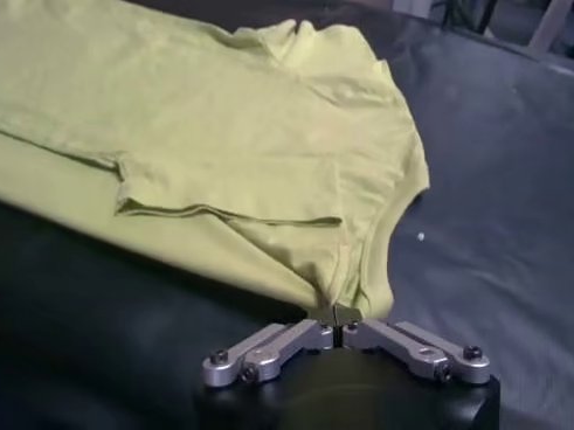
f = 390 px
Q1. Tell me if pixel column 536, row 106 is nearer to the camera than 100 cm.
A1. Yes

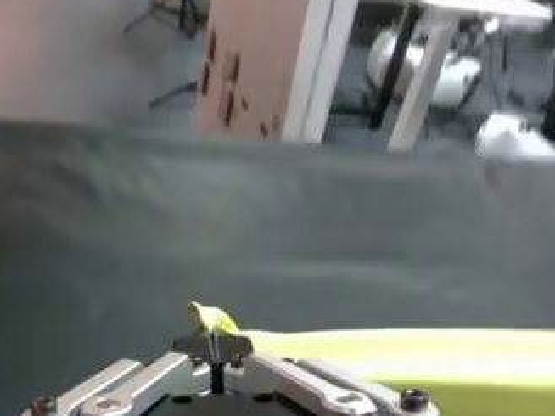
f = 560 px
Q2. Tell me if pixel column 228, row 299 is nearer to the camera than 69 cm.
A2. Yes

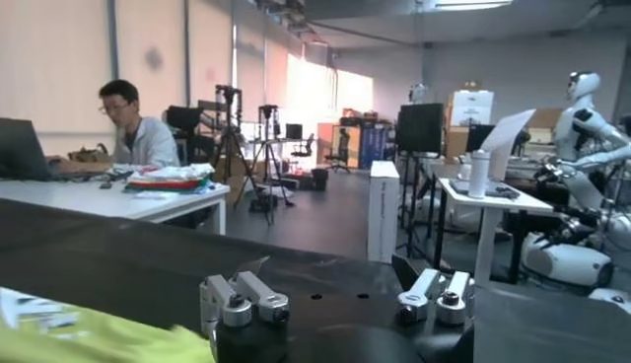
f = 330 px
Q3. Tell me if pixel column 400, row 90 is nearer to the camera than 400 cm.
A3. No

